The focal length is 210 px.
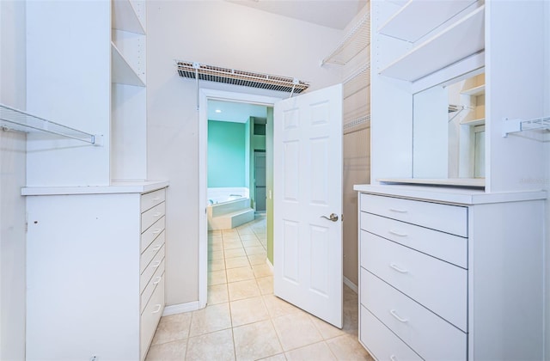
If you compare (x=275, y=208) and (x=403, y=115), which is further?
(x=275, y=208)

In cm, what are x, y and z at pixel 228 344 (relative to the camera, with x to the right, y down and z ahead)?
(-35, 121, 152)

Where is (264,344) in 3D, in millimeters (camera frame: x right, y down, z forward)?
(-79, 1206, 1518)

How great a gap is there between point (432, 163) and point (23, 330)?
2.49m

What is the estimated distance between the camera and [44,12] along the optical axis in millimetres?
1086

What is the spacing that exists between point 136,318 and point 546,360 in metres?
1.97

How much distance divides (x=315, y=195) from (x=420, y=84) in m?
1.09

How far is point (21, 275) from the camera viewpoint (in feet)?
3.30

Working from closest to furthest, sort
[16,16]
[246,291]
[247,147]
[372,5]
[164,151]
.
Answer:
[16,16] < [372,5] < [164,151] < [246,291] < [247,147]

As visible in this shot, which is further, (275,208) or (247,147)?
(247,147)

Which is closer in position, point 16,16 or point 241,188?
point 16,16

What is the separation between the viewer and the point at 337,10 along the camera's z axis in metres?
2.09

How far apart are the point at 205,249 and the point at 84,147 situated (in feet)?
4.05

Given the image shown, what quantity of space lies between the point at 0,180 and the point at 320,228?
186 cm

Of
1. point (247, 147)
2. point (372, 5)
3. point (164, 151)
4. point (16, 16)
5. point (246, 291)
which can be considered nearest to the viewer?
point (16, 16)

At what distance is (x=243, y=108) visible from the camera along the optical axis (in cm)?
509

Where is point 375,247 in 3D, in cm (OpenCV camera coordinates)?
(61, 41, 125)

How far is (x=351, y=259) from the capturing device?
2275 millimetres

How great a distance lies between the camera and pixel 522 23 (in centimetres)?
86

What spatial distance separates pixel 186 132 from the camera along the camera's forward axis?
1.90m

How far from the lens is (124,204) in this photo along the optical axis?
3.72 ft

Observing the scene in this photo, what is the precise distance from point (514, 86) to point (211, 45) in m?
2.12

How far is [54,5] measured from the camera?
1103 mm
